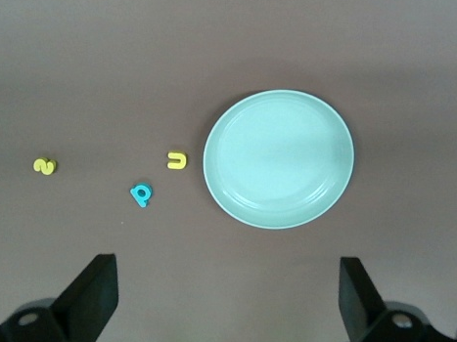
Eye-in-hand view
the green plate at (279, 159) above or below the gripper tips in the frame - above
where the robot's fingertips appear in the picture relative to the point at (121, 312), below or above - above
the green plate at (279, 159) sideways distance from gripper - right: 0.045 m
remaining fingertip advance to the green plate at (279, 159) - 0.353 m
